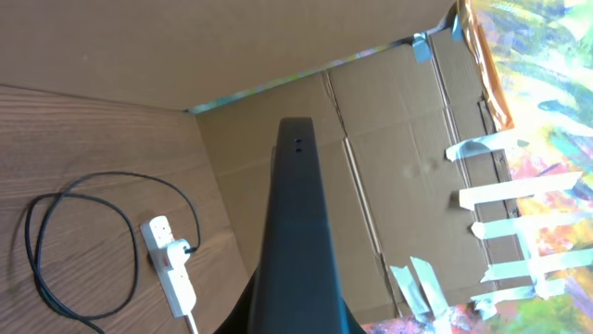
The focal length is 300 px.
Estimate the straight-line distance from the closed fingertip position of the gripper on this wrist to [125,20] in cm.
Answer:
41.7

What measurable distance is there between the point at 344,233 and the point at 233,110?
1.697 feet

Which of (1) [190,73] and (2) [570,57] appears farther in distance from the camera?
(2) [570,57]

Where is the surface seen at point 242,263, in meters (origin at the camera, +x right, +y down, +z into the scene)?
(-0.182, 0.318, 0.990)

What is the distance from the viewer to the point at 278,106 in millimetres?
932

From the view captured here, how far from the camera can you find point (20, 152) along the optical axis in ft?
1.361

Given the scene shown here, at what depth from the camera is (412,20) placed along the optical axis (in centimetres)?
72.7

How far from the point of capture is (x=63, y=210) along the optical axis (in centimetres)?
44.9

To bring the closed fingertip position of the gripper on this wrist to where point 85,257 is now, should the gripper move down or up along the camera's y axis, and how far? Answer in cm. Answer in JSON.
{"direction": "down", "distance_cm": 10.6}

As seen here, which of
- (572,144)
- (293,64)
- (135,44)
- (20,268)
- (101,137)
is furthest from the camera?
(572,144)

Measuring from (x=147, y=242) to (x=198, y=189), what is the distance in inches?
10.99

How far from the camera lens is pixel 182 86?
679mm

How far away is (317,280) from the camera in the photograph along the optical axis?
0.065m

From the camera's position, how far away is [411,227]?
0.915 metres

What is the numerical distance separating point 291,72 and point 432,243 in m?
0.660

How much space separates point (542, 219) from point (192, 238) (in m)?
0.985

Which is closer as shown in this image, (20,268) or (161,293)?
(20,268)

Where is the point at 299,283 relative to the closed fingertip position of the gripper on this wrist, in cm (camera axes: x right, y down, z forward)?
(0.1, -0.9, -3.1)

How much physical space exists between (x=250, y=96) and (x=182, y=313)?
61.9 cm

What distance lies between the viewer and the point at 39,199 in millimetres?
420

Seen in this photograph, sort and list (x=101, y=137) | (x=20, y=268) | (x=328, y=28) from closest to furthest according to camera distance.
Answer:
(x=20, y=268)
(x=101, y=137)
(x=328, y=28)

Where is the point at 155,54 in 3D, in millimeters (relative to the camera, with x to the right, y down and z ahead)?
(-233, -185, 489)

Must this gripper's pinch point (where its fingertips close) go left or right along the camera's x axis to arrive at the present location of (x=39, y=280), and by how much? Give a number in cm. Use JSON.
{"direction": "left", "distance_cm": 33.3}

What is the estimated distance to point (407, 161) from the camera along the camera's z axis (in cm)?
90.2

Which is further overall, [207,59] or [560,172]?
[560,172]

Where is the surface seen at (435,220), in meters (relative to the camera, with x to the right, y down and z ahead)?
(0.418, 0.160, 0.905)

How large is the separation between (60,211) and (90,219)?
52mm
